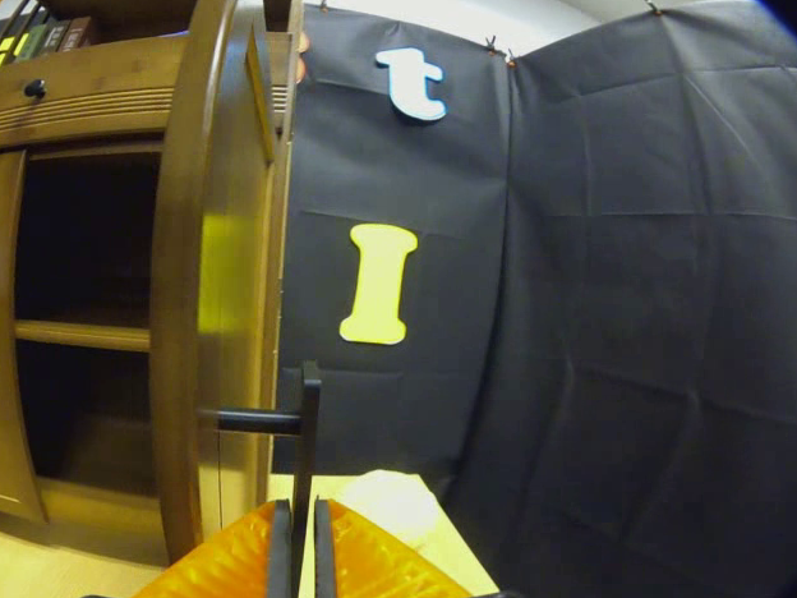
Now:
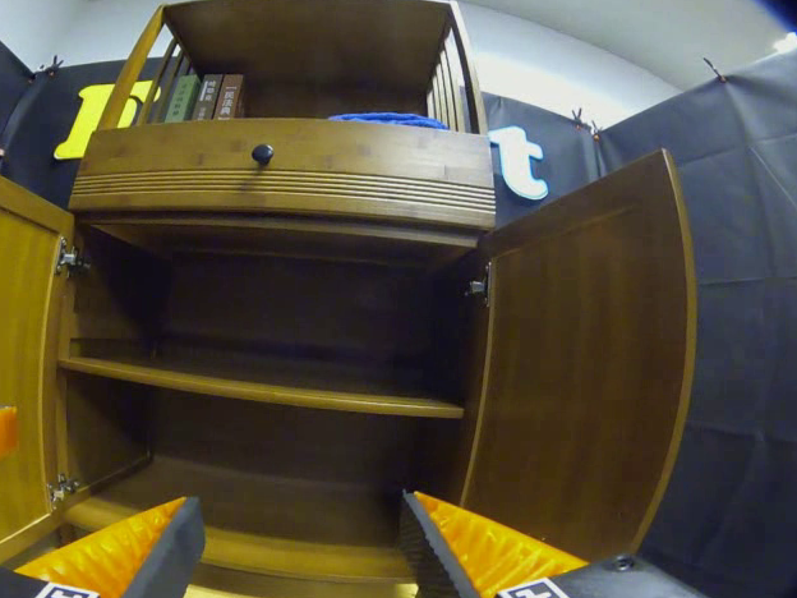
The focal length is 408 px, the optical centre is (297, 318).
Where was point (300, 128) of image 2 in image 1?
[84, 56]
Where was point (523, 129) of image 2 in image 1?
[421, 51]
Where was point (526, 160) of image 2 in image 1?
[422, 81]
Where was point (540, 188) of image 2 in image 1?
[437, 109]
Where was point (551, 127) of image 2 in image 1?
[457, 51]
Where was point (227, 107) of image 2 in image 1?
[70, 48]
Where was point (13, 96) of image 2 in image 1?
out of view
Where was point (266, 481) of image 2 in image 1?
[123, 430]
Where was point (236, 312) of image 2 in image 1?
[73, 254]
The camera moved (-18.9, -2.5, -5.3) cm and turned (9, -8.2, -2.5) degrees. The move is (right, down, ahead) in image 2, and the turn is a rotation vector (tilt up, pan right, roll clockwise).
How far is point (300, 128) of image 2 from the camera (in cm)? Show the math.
In image 1: (84, 56)
Lens distortion: too large to triangulate
Depth ≈ 47.3 cm
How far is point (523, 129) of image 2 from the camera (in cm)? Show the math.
In image 1: (421, 51)
Lens distortion: too large to triangulate
Depth ≈ 105.8 cm
